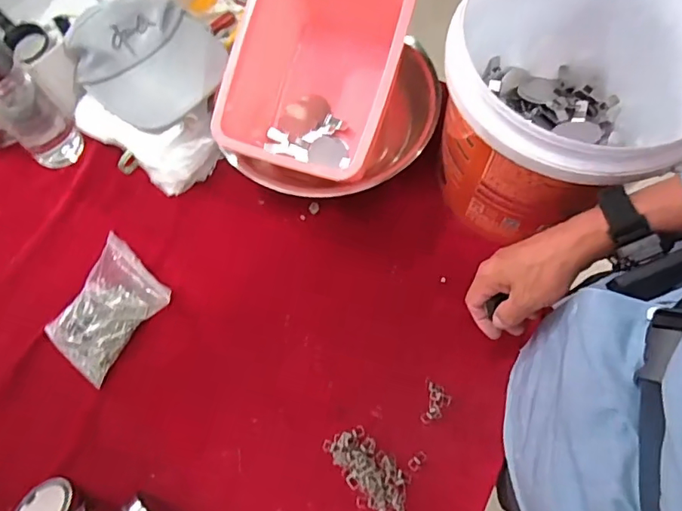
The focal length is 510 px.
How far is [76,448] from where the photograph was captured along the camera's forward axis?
23.18 inches

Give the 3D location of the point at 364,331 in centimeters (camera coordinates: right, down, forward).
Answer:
(3.1, 9.9, 65.8)

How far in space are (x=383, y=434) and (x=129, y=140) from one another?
0.509 meters

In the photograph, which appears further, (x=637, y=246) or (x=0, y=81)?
(x=0, y=81)

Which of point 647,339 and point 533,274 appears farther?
point 533,274

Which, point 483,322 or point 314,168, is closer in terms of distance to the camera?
point 483,322

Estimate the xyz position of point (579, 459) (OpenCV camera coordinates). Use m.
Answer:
(0.174, 0.150, 0.373)

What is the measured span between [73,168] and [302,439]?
1.699ft

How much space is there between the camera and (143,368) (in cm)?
61.8

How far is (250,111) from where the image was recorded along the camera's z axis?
728mm

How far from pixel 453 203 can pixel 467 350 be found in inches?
7.46

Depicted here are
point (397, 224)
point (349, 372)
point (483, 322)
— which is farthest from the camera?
point (397, 224)

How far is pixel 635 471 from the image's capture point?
1.141ft

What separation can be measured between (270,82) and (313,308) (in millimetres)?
326

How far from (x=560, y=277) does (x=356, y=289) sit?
28.9 centimetres

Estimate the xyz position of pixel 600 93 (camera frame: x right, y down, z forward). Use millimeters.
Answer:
(333, -209, 653)

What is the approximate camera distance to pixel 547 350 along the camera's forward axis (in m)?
0.485

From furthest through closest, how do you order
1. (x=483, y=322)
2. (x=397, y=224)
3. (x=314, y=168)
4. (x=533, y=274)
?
(x=397, y=224)
(x=314, y=168)
(x=483, y=322)
(x=533, y=274)

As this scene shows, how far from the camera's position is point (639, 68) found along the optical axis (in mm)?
605

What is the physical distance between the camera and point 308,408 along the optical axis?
24.39 inches

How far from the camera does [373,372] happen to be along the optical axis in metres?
0.640

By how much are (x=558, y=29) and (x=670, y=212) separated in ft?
1.124

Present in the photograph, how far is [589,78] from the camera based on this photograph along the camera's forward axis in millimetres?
655
